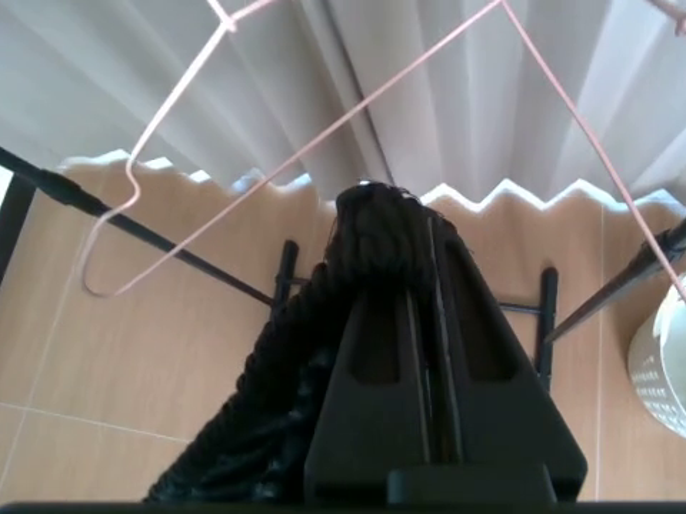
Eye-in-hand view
The camera's distance to the spot at pixel column 6, row 80 comes out to 4.0 feet.
The camera's distance to the spot at pixel column 643, row 371 comes out to 3.1 feet.
The camera's distance to the spot at pixel column 630, row 313 comes out to 3.8 feet.
The camera's distance to the spot at pixel column 239, row 186 comes out to 5.1 feet.
